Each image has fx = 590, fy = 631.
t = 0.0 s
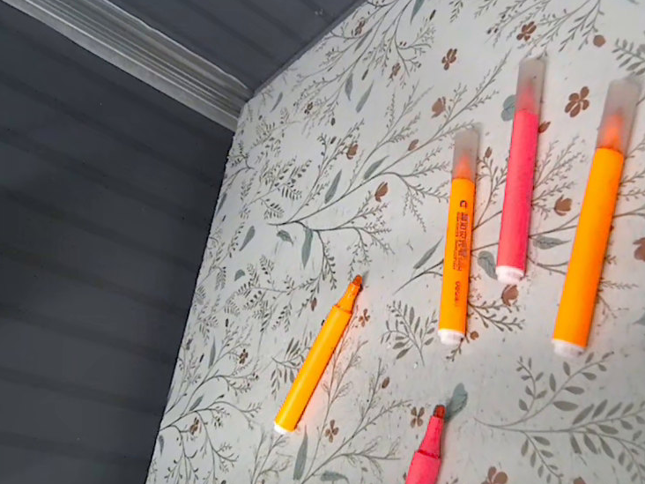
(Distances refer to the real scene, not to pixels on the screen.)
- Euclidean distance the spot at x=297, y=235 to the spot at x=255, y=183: 6 inches.
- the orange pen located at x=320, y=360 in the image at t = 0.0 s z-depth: 17 inches.
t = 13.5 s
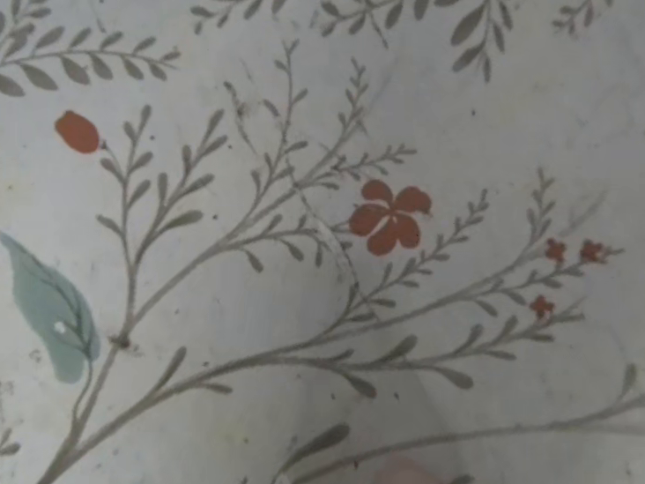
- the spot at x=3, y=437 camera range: 5 inches.
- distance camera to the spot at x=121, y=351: 5 inches.
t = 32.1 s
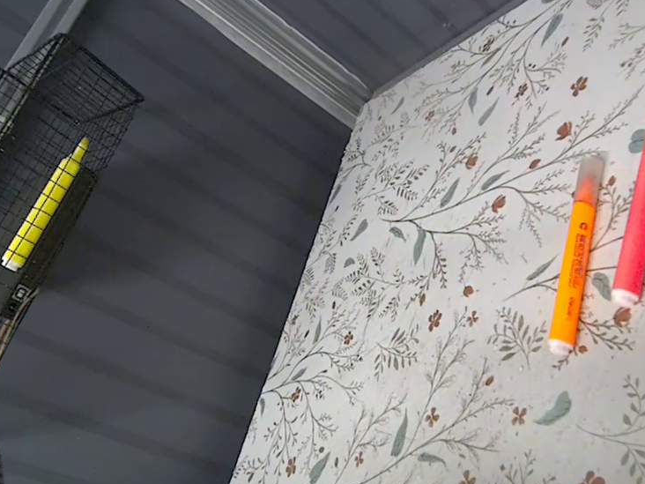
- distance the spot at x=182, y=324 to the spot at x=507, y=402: 18 inches.
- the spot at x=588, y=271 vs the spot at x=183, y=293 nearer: The spot at x=588, y=271.
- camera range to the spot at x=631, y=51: 17 inches.
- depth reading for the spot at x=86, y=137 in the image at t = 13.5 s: 5 inches.
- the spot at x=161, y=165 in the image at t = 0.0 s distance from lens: 31 inches.
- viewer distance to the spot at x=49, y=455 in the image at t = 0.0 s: 25 inches.
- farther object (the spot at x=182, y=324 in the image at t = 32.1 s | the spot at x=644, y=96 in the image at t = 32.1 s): The spot at x=182, y=324 in the image at t = 32.1 s.
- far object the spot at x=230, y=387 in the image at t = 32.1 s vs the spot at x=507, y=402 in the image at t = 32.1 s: The spot at x=230, y=387 in the image at t = 32.1 s.
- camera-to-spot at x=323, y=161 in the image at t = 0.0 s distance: 22 inches.
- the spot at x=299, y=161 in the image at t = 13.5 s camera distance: 5 inches.
